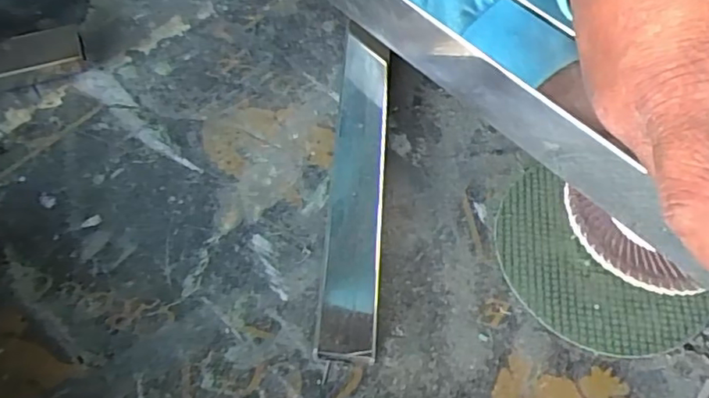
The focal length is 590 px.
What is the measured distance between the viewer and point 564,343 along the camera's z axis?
0.854 feet

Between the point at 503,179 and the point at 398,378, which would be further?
the point at 503,179

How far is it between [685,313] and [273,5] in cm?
27.9

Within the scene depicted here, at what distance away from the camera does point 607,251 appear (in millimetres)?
275

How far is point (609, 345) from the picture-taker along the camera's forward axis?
0.851ft

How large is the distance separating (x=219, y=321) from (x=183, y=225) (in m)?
0.053

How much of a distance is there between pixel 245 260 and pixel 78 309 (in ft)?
0.248

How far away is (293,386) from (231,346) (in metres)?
0.032

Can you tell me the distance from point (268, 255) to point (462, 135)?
0.402 ft

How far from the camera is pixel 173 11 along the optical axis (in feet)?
1.159

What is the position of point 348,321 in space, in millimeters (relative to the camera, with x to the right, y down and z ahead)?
(-2, 52, 249)

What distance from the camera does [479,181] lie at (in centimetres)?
30.2

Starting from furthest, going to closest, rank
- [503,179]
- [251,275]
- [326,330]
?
[503,179] → [251,275] → [326,330]

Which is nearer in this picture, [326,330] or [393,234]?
[326,330]

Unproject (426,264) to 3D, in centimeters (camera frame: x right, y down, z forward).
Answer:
(3.4, 3.1, 27.7)

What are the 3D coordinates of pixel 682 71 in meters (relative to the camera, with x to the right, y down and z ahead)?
(0.100, -0.039, 0.180)

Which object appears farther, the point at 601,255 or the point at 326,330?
the point at 601,255

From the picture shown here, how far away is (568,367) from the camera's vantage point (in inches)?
10.07

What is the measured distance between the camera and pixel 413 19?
29.1 centimetres

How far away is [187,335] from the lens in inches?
10.13

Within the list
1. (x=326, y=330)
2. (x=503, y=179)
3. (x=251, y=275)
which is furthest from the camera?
(x=503, y=179)

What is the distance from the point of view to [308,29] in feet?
1.154

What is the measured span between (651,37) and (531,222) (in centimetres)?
12.2
